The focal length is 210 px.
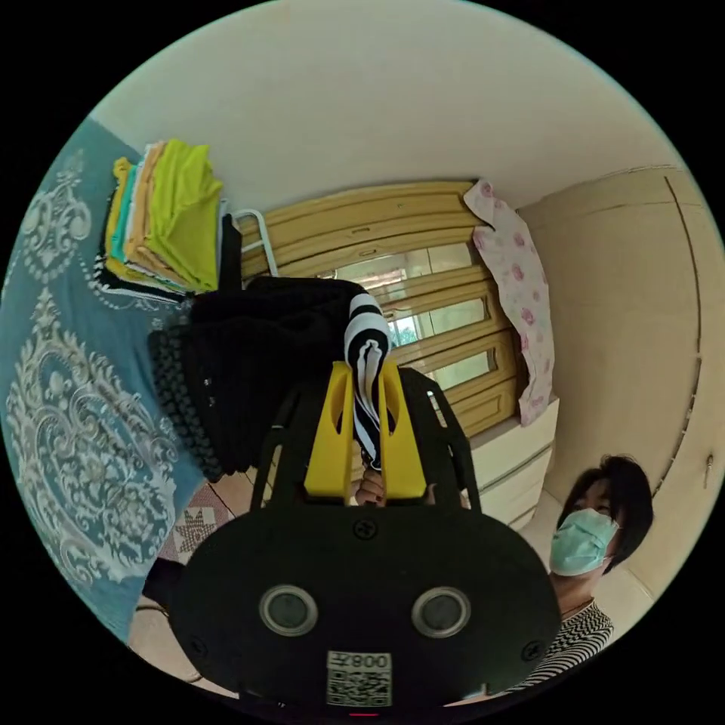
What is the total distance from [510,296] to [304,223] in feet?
4.665

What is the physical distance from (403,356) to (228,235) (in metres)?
1.155

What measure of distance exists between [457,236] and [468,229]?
12.6 cm

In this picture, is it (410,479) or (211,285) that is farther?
(211,285)

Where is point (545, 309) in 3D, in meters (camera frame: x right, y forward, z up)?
(1.423, 1.278, 0.471)

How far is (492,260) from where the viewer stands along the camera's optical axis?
1.181 meters

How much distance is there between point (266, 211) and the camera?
100.1 cm

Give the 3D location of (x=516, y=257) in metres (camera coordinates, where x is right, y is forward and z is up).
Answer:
(1.106, 1.191, 0.810)

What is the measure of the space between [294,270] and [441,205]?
1041 mm

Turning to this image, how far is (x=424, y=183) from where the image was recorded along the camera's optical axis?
104.9cm

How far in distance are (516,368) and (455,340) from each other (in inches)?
24.44

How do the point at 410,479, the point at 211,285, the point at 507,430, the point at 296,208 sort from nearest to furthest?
the point at 410,479
the point at 211,285
the point at 296,208
the point at 507,430

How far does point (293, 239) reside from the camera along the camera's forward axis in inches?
41.46

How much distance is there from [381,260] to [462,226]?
0.645m

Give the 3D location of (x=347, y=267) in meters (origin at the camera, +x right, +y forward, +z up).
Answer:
(-0.109, 1.162, 0.593)

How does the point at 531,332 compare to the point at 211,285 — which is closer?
the point at 211,285

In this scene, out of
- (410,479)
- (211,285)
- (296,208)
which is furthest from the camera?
(296,208)

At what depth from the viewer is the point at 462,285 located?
4.257ft

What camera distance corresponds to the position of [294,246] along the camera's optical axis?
1064 mm

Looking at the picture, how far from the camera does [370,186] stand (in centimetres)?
103.8

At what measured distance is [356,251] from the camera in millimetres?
1125

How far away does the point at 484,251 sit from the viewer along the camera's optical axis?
116.8 centimetres
